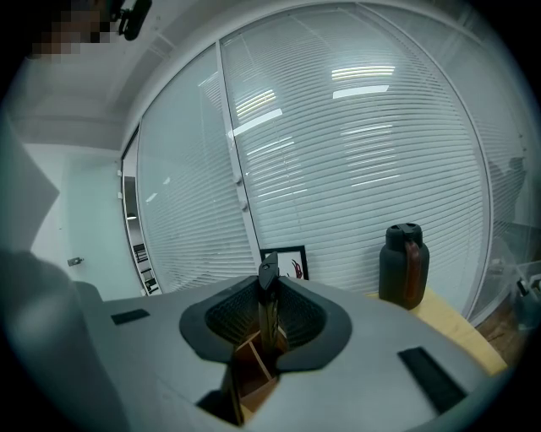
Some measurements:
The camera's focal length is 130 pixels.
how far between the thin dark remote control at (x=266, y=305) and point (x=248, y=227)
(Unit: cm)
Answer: Approx. 36.0 centimetres.
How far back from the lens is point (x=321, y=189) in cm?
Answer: Approx. 38.3 centimetres.
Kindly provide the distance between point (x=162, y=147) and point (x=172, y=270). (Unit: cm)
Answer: Approx. 86.9 centimetres.
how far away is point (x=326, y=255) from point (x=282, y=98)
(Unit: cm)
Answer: Approx. 59.8 centimetres.
